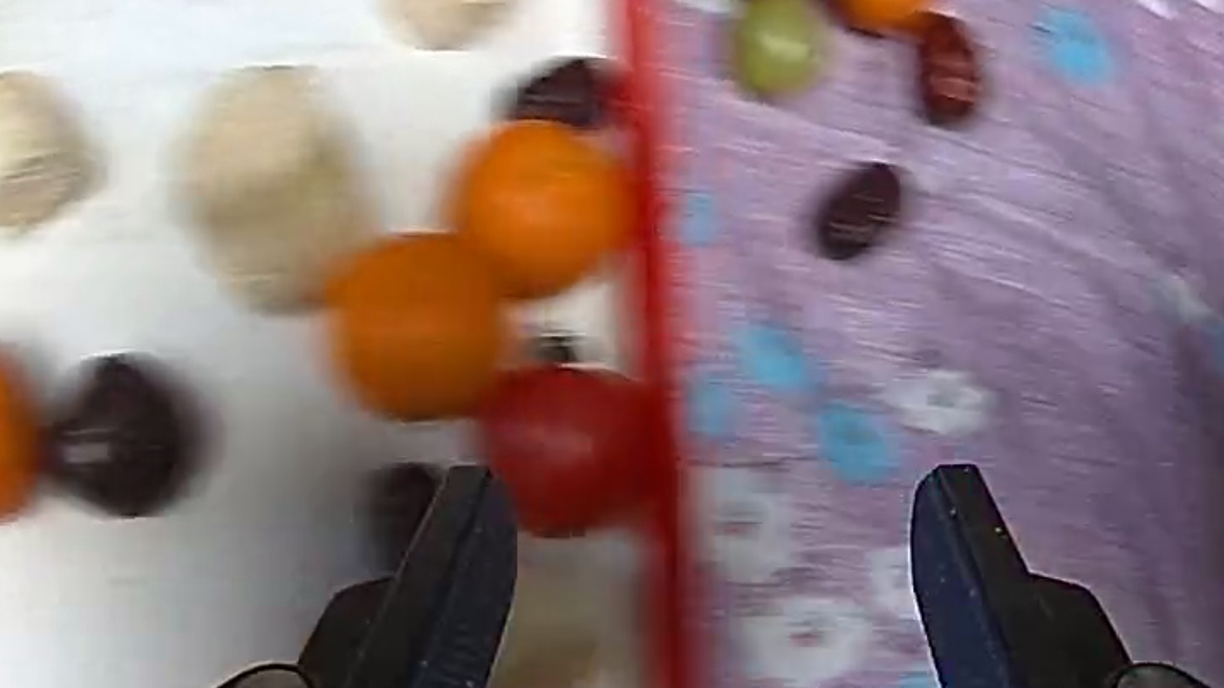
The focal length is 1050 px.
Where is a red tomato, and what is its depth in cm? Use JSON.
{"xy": [577, 446], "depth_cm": 18.7}
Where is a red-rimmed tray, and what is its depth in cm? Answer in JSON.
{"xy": [632, 45], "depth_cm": 24.1}
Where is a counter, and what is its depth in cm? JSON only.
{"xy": [1107, 197], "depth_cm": 29.1}
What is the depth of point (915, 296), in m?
0.26
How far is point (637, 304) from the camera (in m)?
0.22
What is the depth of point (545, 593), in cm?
19.4
